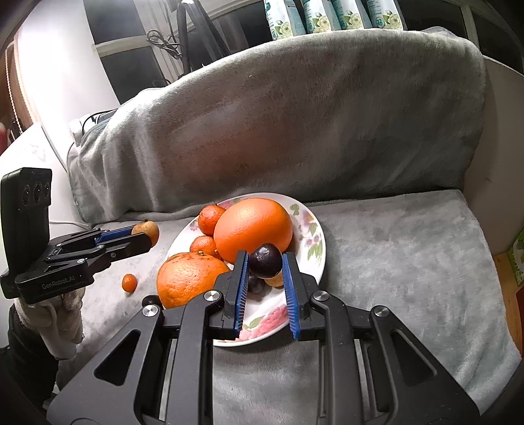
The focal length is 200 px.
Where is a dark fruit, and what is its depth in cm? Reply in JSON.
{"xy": [266, 259], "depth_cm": 12.2}
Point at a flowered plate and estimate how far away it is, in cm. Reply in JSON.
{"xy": [266, 312], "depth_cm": 15.2}
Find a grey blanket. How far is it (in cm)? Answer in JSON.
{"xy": [370, 112], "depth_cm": 15.8}
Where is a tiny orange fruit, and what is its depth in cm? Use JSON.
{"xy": [210, 214], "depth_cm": 21.2}
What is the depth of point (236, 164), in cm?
23.9
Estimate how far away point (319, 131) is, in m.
0.19
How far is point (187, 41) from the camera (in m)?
0.22
